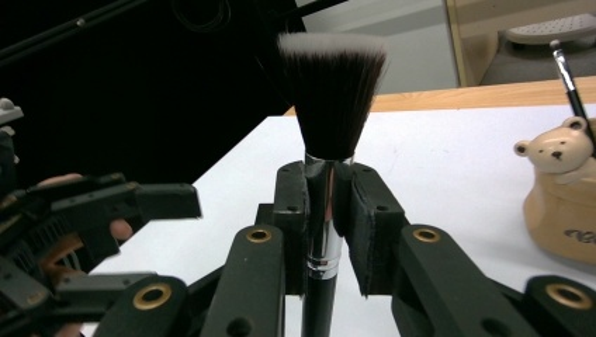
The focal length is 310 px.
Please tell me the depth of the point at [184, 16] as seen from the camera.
About 131.9 centimeters.
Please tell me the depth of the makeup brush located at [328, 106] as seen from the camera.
About 7.3 centimeters.
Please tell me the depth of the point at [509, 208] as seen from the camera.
About 26.3 centimeters.
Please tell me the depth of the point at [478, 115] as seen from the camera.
About 38.0 centimeters.
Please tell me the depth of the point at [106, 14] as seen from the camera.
About 104.0 centimeters.
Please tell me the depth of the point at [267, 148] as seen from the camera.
About 56.7 centimeters.
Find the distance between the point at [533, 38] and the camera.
149.5 centimeters.
